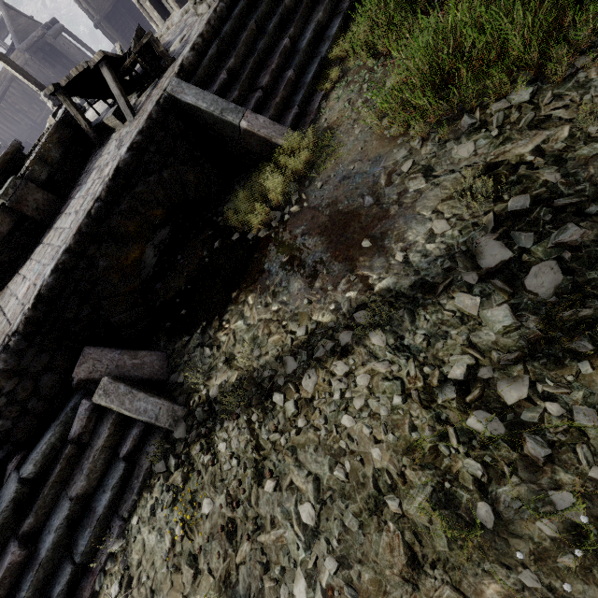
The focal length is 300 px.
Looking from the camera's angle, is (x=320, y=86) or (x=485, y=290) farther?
(x=320, y=86)

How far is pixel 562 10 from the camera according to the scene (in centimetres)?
276

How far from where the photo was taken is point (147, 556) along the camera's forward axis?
3.17m

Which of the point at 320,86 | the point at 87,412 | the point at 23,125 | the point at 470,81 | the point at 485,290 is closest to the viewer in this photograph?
the point at 485,290

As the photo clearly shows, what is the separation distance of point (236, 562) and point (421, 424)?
2.02m

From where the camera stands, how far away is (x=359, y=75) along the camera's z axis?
181 inches

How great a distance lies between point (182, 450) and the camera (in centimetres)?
351

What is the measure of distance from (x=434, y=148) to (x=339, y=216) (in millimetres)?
1222

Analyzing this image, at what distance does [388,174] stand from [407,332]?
6.39 ft

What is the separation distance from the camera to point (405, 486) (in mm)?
2137

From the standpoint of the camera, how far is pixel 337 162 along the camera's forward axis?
4082mm

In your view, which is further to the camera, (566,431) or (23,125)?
(23,125)

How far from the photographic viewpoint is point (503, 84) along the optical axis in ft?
9.53

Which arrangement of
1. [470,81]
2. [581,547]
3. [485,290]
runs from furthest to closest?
[470,81] > [485,290] > [581,547]

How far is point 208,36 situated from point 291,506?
6.67m

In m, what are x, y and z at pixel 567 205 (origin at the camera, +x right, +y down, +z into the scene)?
(2.05, -0.72, 2.28)

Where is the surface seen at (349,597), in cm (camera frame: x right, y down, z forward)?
(35, 203, 203)

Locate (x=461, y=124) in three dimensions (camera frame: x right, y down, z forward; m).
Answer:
(1.71, -1.83, 3.15)

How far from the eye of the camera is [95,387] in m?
3.94

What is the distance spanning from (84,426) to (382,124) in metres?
5.39

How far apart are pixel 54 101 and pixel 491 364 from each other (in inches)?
647

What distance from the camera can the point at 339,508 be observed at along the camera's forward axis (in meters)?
2.32

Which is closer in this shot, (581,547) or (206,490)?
(581,547)
